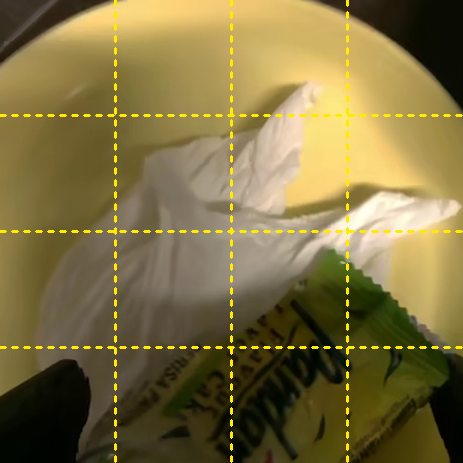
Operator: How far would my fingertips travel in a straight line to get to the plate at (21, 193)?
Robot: 113 mm
